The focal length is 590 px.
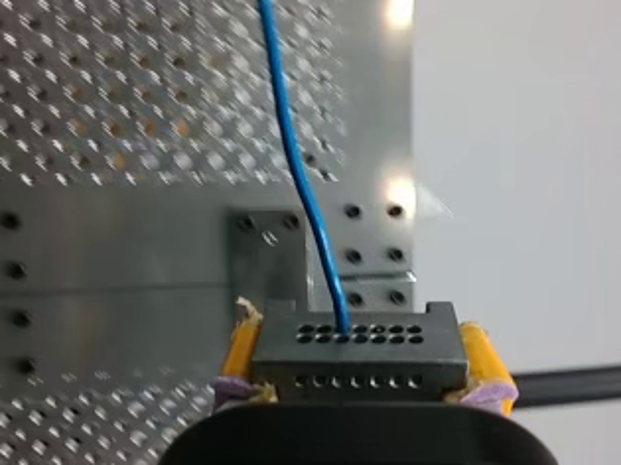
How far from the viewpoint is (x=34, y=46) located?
0.368m

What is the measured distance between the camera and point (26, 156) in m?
0.374

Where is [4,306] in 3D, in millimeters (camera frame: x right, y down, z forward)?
(-188, 46, 381)

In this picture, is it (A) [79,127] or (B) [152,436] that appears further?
(B) [152,436]

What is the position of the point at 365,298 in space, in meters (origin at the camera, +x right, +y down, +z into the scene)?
(0.038, 0.046, 0.410)

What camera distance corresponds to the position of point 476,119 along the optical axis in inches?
16.66

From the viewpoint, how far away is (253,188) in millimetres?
393

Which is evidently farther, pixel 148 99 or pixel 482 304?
pixel 482 304

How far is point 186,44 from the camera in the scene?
378 mm

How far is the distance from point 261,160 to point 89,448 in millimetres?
219

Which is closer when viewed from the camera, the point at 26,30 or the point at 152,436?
the point at 26,30

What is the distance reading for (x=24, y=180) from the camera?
0.376m

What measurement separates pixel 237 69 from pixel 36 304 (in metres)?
0.193

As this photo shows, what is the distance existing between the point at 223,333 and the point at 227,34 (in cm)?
19.3

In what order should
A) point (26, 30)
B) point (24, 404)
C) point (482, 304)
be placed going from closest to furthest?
point (26, 30), point (24, 404), point (482, 304)

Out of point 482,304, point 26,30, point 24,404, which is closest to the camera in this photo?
point 26,30

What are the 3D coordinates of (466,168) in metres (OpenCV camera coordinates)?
(0.113, -0.047, 0.427)

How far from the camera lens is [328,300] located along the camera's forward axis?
405 mm

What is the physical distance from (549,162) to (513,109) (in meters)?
0.049

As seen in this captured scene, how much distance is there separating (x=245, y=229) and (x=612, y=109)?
0.940 feet

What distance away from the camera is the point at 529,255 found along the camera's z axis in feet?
1.454

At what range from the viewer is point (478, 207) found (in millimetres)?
433

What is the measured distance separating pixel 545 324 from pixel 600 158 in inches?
5.28
